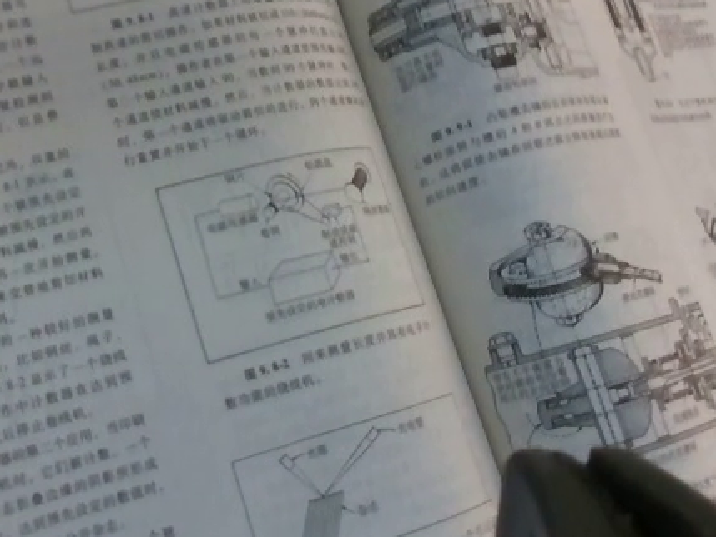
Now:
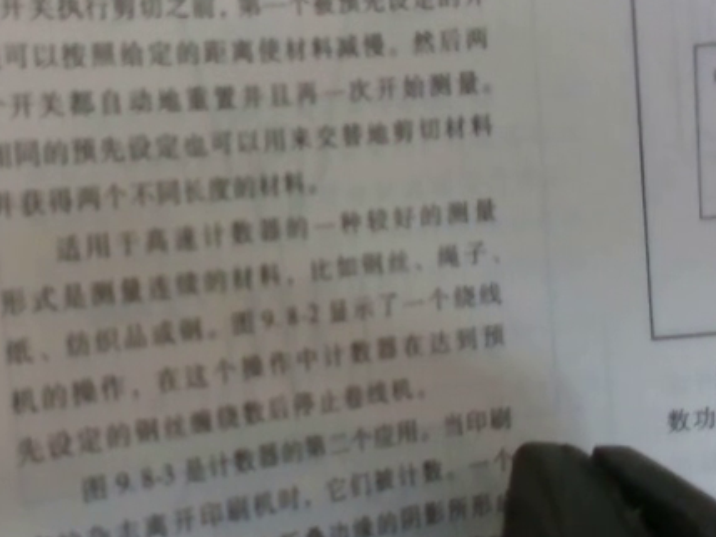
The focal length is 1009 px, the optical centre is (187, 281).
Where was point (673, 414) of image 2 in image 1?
[227, 400]
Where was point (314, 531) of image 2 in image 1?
[37, 490]
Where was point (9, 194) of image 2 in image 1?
out of view
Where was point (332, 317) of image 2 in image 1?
[29, 380]
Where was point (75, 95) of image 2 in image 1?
out of view
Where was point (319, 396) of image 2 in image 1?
[29, 421]
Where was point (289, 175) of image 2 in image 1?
out of view
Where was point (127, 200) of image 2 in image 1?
out of view
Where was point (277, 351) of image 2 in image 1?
[2, 402]
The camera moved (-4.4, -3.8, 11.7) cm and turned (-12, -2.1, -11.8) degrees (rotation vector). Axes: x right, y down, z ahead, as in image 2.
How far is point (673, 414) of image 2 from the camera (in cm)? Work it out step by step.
Same point in image 1: (227, 400)
Lens distortion: small
Without the rotation = (227, 400) rotated by (12, 2.1, 11.8) degrees = (260, 199)
Shift in x = 260 − 673 = -413 px
Pixels from centre = 260 − 187 = 73 px
Depth = (focal length × move right − pixels from centre × move ahead) ÷ shift = (1009 × (-4.4) − 73 × 11.7) ÷ (-413) = (-4439.6 − 854.1) ÷ (-413) = -5293.7 ÷ (-413) = 12.8 cm
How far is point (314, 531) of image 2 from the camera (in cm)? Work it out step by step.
Same point in image 1: (37, 490)
Lens distortion: small
Without the rotation = (37, 490) rotated by (12, 2.1, 11.8) degrees = (60, 246)
Shift in y = 246 − 531 = -285 px
Pixels from centre = 246 − 281 = -35 px
Depth = (focal length × move down − pixels from centre × move ahead) ÷ shift = (1009 × (-3.8) − (-35) × 11.7) ÷ (-285) = (-3834.2 − (-409.5)) ÷ (-285) = -3424.7 ÷ (-285) = 12.0 cm
